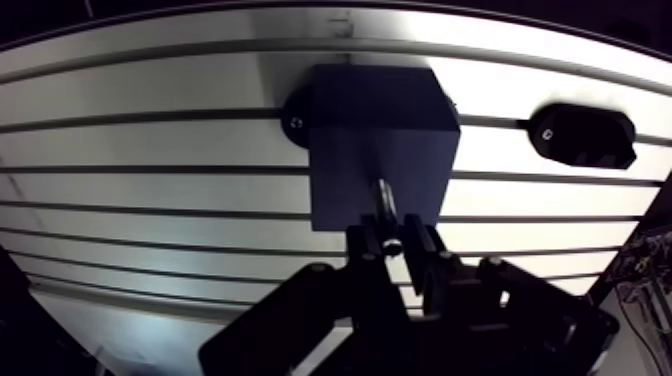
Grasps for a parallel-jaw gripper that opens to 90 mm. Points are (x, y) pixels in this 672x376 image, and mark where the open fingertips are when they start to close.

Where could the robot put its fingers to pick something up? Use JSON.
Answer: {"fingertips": [[588, 170], [606, 88]]}

